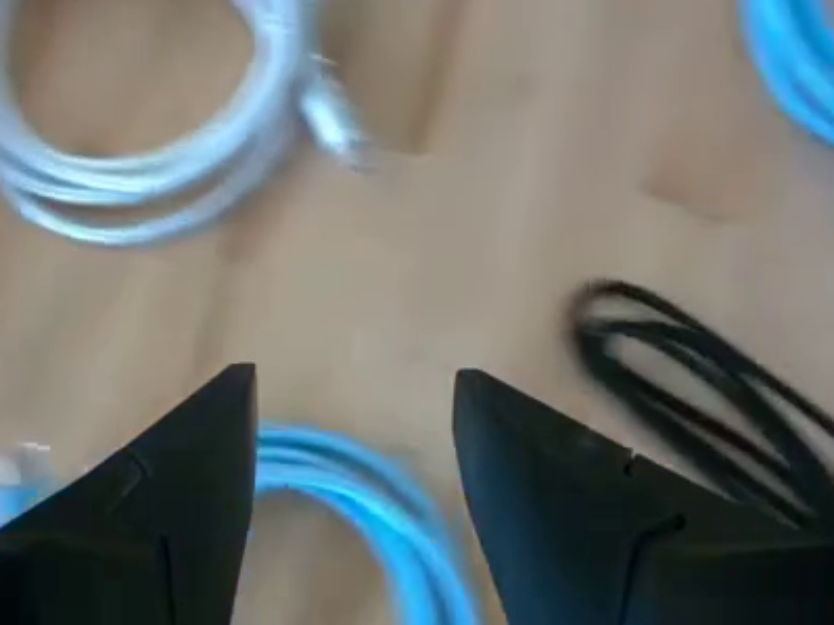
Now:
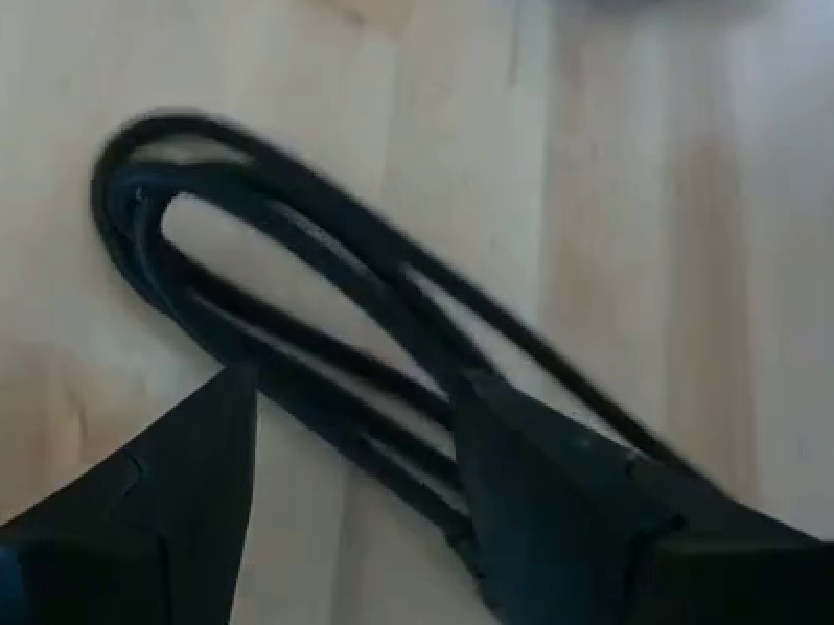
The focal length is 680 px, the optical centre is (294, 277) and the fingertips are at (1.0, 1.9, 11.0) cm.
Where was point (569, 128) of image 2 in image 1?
out of view
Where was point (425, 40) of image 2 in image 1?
[767, 226]
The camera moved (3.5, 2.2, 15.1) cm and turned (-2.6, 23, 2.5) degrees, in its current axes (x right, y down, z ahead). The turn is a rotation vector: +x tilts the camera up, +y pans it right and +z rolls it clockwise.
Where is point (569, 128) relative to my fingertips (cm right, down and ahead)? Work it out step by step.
In image 1: out of view, so can't triangulate
Depth ~ 19.4 cm
Right of the camera = (x - centre x) * depth / focal length = (569 - 294) * 19.4 / 680 = 7.8 cm
Down from the camera = (y - centre y) * depth / focal length = (128 - 277) * 19.4 / 680 = -4.3 cm
From the fingertips = (right, down, depth) - fingertips = (7.8, -4.3, 19.4) - (1.0, 1.9, 11.0) = (6.8, -6.2, 8.4) cm
Would the fingertips close on that exact spot? no
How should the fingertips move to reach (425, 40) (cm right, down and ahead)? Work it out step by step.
In image 1: (767, 226)
Lens distortion: small
With the camera's turn undone = (767, 226) rotated by (2.6, -23, -2.5) degrees = (435, 193)
Disparity in y = 193 - 40 = 153 px
Pixels from centre = 193 - 277 = -84 px
Depth = (focal length * move down - pixels from centre * move ahead) / disparity = (680 * 2.2 - (-84) * 15.1) / 153 = (1496 - (-1268.4)) / 153 = 2764.4 / 153 = 18.1 cm
Right of the camera = (x - centre x) * depth / focal length = (425 - 294) * 18.1 / 680 = 3.5 cm
Down from the camera = (y - centre y) * depth / focal length = (40 - 277) * 18.1 / 680 = -6.3 cm
From the fingertips = (right, down, depth) - fingertips = (3.5, -6.3, 18.1) - (1.0, 1.9, 11.0) = (2.5, -8.2, 7.1) cm
Would the fingertips close on that exact spot? no
